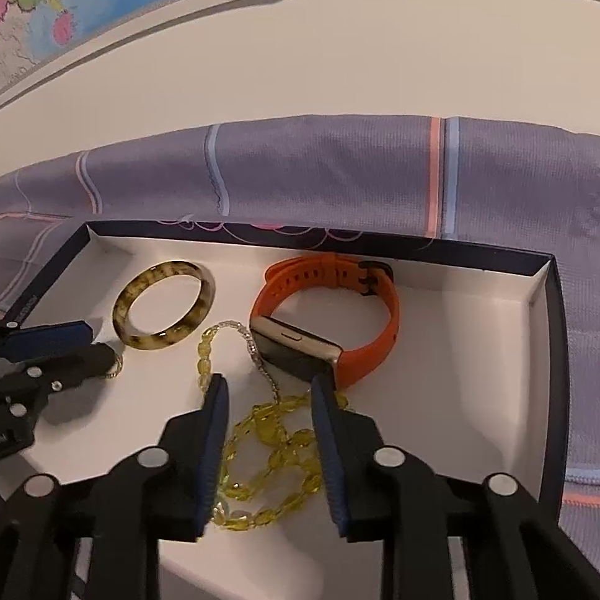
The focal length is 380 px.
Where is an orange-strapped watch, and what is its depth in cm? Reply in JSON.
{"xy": [299, 352], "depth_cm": 14.6}
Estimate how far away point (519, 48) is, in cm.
15.1
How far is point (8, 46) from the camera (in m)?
0.280
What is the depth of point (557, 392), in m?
0.101
